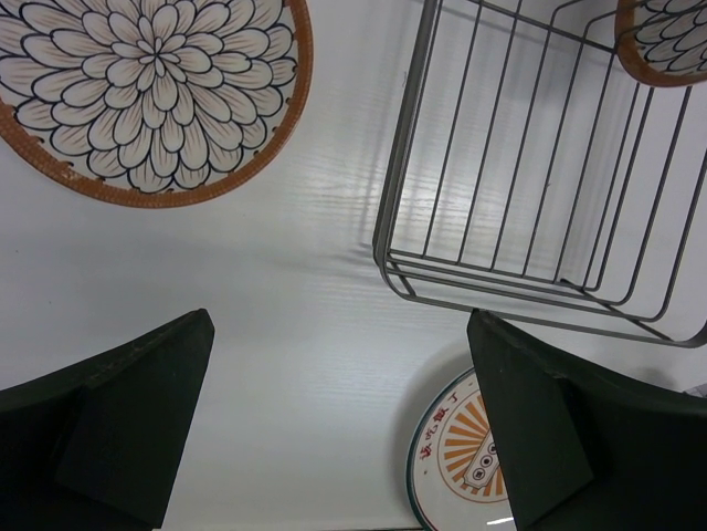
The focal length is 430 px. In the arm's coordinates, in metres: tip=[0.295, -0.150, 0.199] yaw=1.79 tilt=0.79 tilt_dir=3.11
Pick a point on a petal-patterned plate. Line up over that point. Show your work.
Petal-patterned plate: pixel (152, 104)
Going straight down, the gripper lands at: (286, 263)
Gap right in the picture: about -0.089 m
Gap up in the picture: about 0.113 m
Picture right, in the arm's axes = (cos(yaw), sin(yaw)) = (cos(1.79), sin(1.79)) = (-0.217, 0.976)
Picture up, in the arm's axes = (-sin(yaw), cos(yaw)) = (-0.976, -0.217)
Move = gap right * picture right + gap up * picture up = -0.089 * (-0.217, 0.976) + 0.113 * (-0.976, -0.217) = (-0.091, -0.111) m
New position = tip + move = (0.295, -0.150) + (-0.091, -0.111) = (0.204, -0.261) m
Distance to move = sqrt((-0.091)^2 + (-0.111)^2) = 0.144 m
Lined up to begin with (within 0.02 m)? 0.144 >= 0.02, so no
